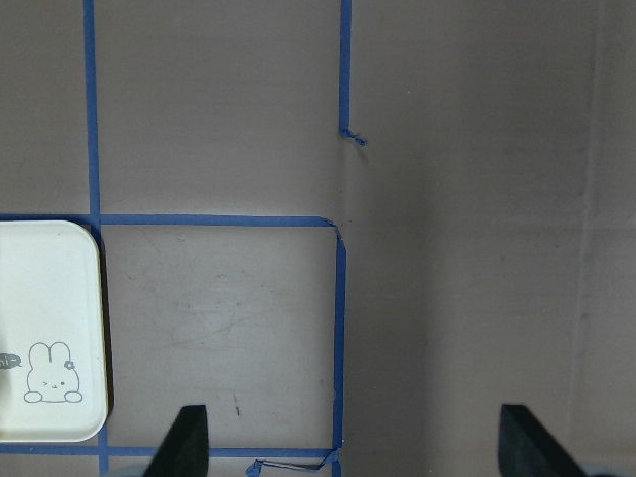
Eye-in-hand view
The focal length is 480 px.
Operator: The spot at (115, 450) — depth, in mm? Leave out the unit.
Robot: 489
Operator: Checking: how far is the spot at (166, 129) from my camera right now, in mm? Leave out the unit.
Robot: 457
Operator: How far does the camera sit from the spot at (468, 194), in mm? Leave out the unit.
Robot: 462
